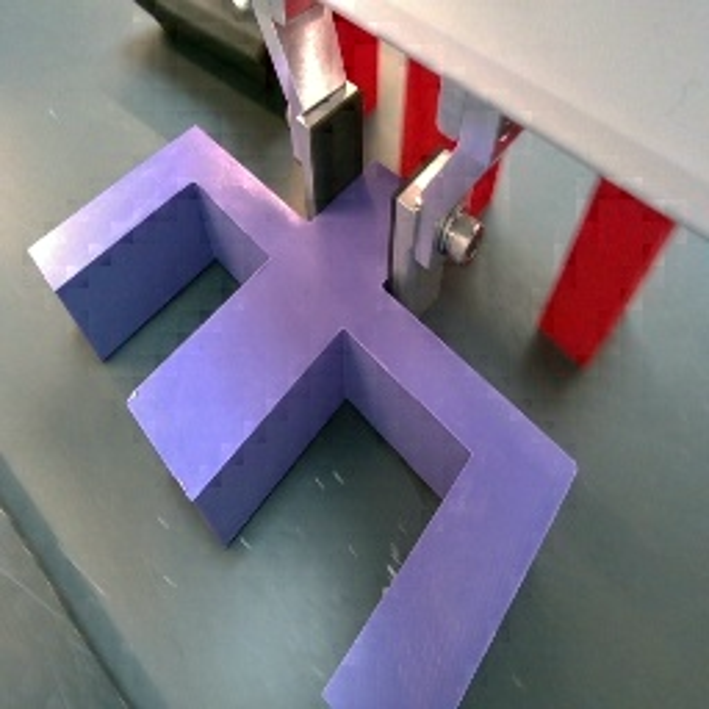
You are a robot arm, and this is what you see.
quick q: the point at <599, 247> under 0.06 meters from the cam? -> No
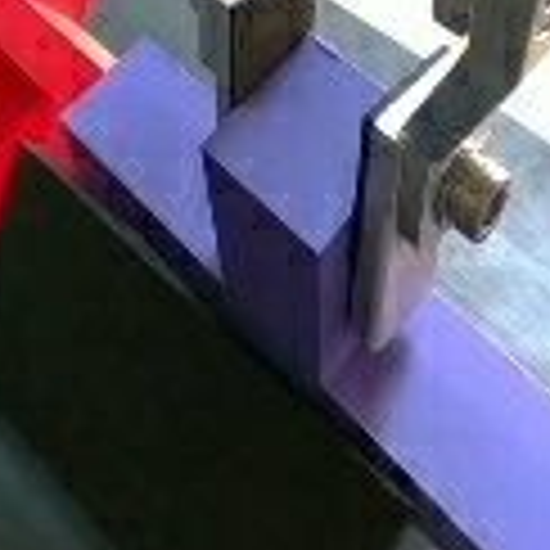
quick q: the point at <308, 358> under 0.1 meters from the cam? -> No
